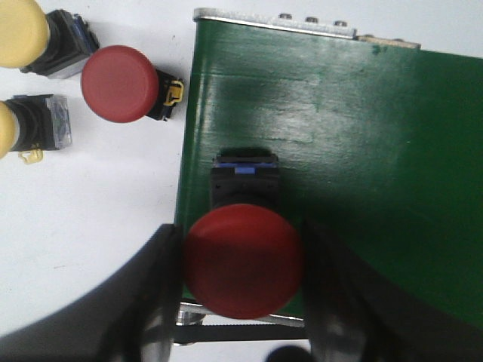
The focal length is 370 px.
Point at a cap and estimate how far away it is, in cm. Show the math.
Location: (119, 82)
Endpoints: (81, 84), (158, 84)
Size in pixels = 158 - 81 = 77 px
Actual size: about 3.7 cm
Distance from the camera = focal length * actual size / size in pixels = 370 * 3.7 / 77 = 17.8 cm
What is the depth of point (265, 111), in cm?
19.0
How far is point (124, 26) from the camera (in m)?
0.252
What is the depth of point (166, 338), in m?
0.100
